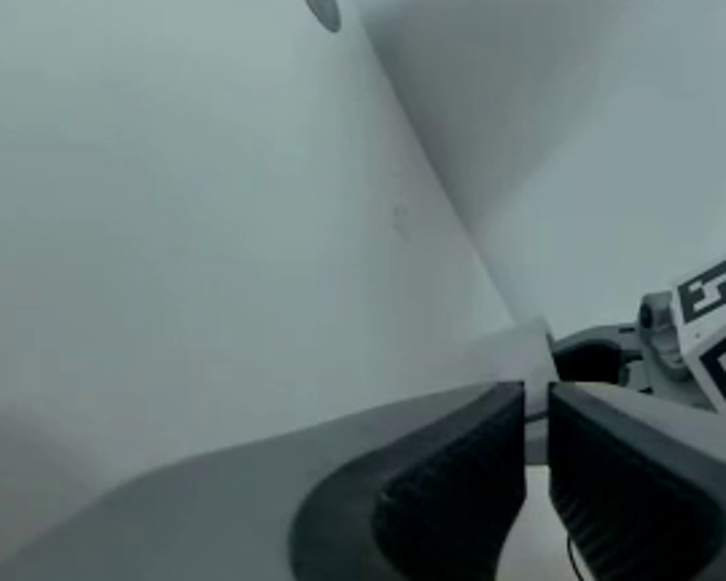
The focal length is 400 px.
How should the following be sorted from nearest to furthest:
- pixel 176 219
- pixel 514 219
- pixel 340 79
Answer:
pixel 176 219 → pixel 340 79 → pixel 514 219

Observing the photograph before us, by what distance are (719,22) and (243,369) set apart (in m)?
0.55

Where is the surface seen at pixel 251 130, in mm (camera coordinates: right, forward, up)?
(-50, 171, 63)

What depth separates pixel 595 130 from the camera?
1.267ft

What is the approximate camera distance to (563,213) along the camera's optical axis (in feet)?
1.51

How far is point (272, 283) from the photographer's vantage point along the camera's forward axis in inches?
6.36

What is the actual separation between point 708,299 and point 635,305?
1.359 feet

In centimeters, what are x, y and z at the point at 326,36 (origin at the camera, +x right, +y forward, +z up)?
(-3.8, 26.5, 17.5)

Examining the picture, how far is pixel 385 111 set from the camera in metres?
0.35

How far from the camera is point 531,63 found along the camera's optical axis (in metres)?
0.36

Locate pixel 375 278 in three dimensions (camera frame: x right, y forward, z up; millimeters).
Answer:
(6, 234, 6)

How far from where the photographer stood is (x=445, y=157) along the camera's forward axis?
44.1 centimetres

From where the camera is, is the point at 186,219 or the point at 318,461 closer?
the point at 318,461

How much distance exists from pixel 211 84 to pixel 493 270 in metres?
0.44

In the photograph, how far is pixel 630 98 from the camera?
1.156ft

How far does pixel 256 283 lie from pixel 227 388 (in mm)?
39

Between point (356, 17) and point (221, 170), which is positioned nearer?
point (221, 170)

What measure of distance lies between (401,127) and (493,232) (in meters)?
0.19

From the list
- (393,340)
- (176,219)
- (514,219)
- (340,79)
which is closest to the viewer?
(176,219)

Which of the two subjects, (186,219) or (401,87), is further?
(401,87)

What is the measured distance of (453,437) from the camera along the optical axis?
0.09 meters

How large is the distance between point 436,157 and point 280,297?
0.34 meters

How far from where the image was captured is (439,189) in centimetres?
43.8
